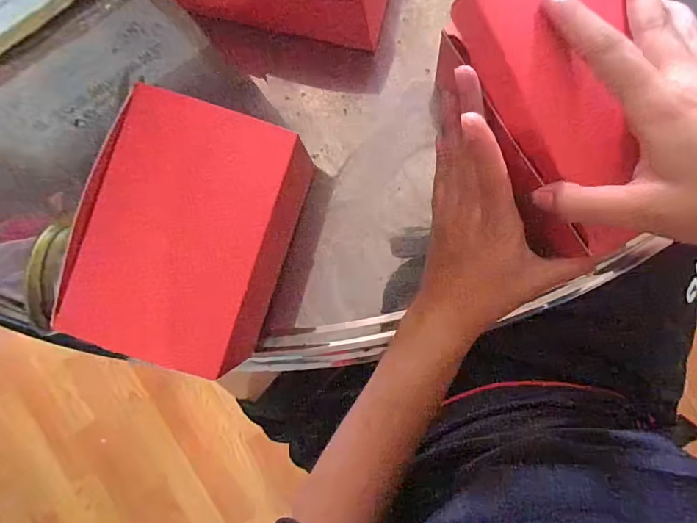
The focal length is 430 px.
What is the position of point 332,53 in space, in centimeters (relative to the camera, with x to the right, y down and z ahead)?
(-1.2, -15.9, 32.8)

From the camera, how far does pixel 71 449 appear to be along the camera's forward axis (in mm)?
1228

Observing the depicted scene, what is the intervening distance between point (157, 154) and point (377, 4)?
0.187 m

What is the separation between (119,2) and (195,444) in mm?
1131

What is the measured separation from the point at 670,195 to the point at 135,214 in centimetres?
26.9

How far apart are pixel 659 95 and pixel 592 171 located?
0.144ft

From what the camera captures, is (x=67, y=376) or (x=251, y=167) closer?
(x=251, y=167)

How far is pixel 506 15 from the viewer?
19.9 centimetres

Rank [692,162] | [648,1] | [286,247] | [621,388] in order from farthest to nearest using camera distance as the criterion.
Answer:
1. [621,388]
2. [286,247]
3. [648,1]
4. [692,162]

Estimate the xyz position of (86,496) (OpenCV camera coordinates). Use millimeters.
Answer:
(-748, 672, 1264)

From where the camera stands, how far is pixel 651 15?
198mm

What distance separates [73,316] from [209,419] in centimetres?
105.4

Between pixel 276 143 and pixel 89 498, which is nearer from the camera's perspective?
pixel 276 143

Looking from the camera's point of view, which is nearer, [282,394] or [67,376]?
[282,394]

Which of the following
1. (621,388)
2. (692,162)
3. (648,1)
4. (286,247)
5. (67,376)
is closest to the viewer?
(692,162)

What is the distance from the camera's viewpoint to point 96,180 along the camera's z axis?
251mm

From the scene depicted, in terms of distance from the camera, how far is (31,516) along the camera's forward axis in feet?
4.071

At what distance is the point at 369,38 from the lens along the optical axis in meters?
0.313

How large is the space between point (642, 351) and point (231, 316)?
0.383 meters

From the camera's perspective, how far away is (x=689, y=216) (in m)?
0.177

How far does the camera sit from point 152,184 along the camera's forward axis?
247 mm

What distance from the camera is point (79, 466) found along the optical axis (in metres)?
1.244

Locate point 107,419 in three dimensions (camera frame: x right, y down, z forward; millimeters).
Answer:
(-657, 433, 1207)
